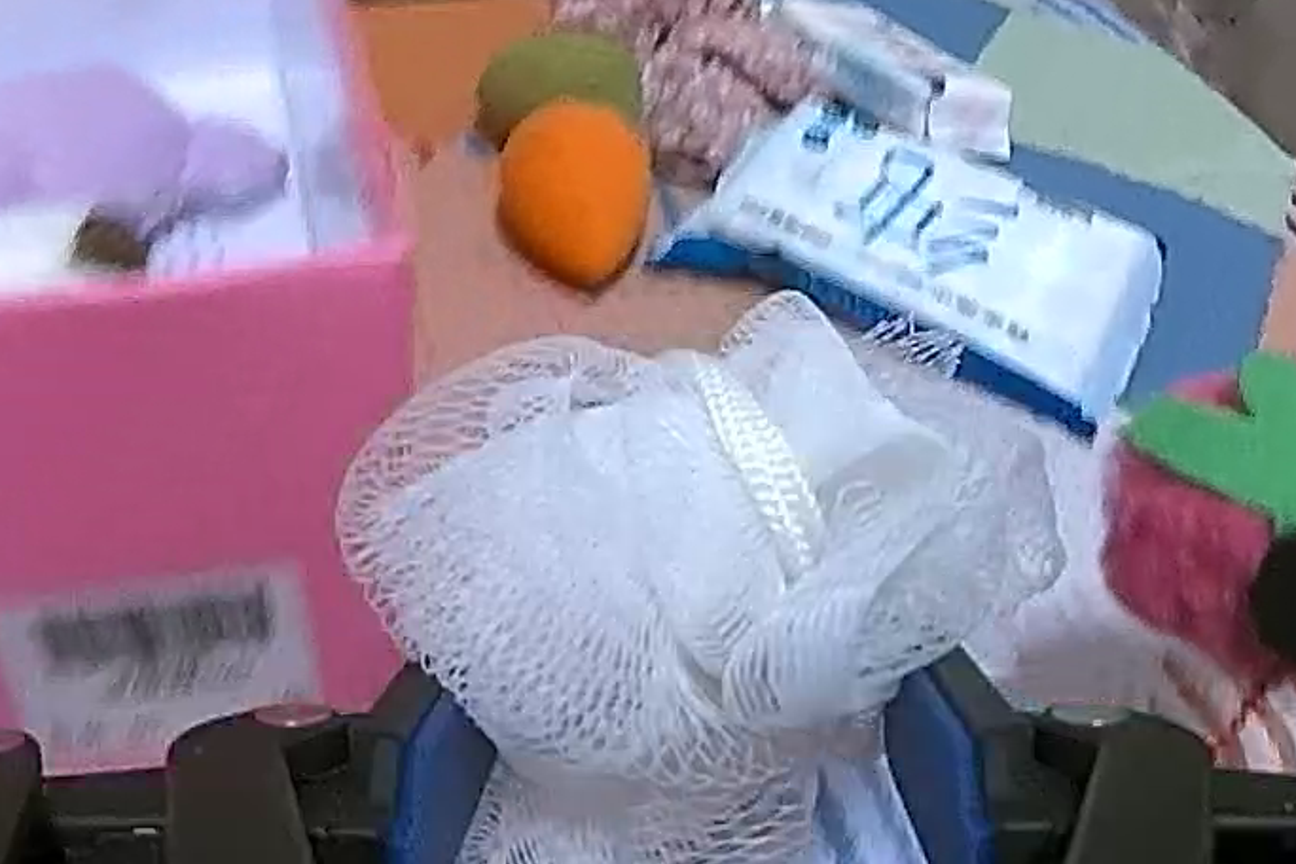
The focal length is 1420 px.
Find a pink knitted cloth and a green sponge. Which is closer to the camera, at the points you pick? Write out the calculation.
Pink knitted cloth: pixel (679, 25), depth ~ 45.6 cm
Green sponge: pixel (558, 82), depth ~ 40.0 cm
Comparison: 40.0 < 45.6
Closer to the camera: green sponge
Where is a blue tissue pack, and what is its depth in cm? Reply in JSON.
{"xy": [925, 252], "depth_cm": 36.7}
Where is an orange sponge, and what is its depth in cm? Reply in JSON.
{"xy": [571, 190], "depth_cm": 36.3}
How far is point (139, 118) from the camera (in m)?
0.36
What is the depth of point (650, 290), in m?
0.37
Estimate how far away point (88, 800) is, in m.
0.09
